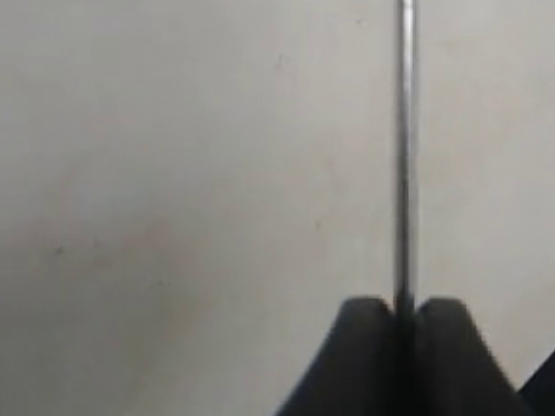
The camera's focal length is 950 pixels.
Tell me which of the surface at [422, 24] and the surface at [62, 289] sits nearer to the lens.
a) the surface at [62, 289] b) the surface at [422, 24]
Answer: a
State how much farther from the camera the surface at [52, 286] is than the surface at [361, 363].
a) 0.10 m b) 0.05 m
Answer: a
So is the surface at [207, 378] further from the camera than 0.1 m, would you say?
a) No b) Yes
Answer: b
